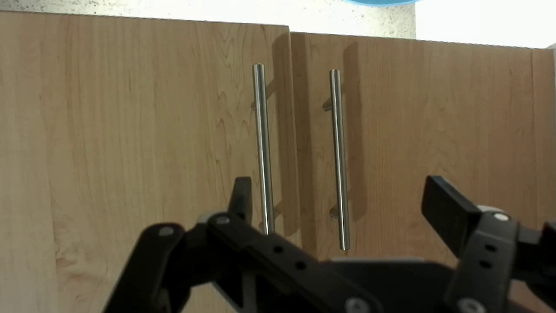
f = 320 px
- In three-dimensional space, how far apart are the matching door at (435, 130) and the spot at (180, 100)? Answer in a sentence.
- The estimated distance from the spot at (180, 100) to the matching door at (435, 130) is 13.2 inches.
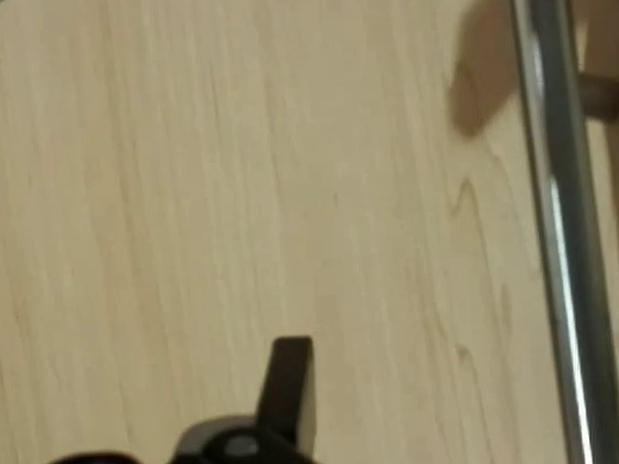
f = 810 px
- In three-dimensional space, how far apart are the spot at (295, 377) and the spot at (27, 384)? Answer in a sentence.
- The estimated distance from the spot at (27, 384) to the spot at (295, 377) is 9.9 inches.
